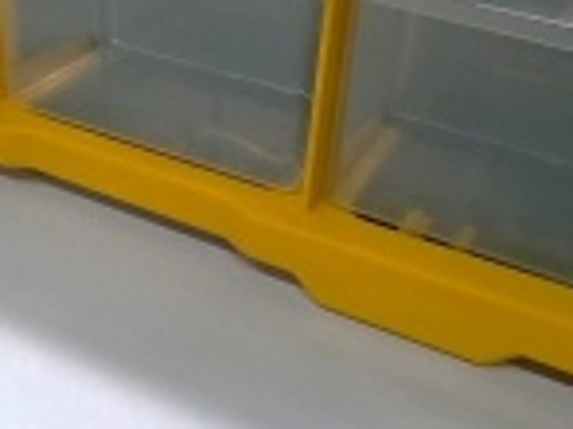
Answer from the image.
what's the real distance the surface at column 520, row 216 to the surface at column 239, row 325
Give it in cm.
8.1 centimeters

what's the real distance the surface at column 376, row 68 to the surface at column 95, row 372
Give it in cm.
10.8 centimeters

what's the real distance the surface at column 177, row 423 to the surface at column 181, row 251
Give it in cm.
7.0 centimeters

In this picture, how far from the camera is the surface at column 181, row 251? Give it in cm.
26.5 centimeters

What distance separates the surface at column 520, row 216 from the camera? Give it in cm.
22.9 centimeters

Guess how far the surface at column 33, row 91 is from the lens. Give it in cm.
28.0 centimeters

